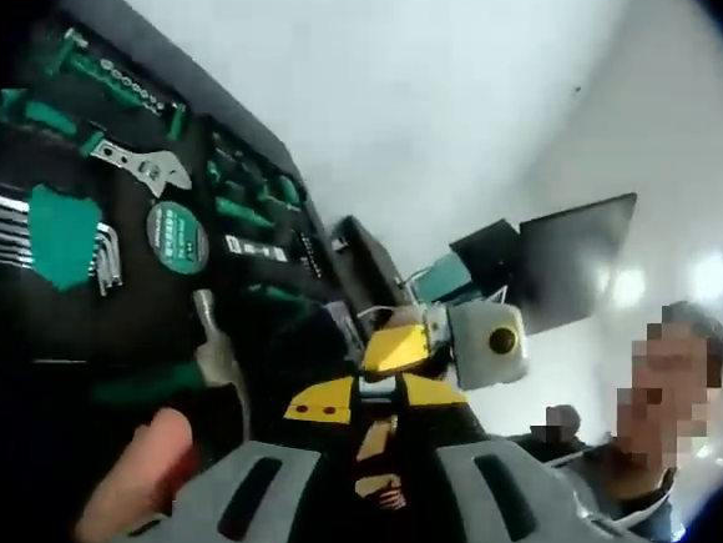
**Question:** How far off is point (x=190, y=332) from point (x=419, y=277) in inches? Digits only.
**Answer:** 44.9

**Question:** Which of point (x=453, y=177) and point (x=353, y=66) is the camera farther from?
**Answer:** point (x=453, y=177)

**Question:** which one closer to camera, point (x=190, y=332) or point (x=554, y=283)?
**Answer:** point (x=190, y=332)

